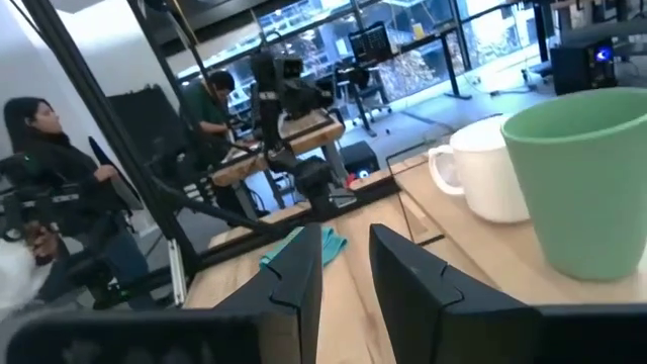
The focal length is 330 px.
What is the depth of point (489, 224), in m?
0.345
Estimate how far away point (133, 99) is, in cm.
263.7
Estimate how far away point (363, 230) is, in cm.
72.0
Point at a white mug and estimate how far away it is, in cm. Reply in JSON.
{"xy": [490, 190], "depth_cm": 31.6}
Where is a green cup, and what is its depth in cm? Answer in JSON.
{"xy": [576, 138], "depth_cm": 19.8}
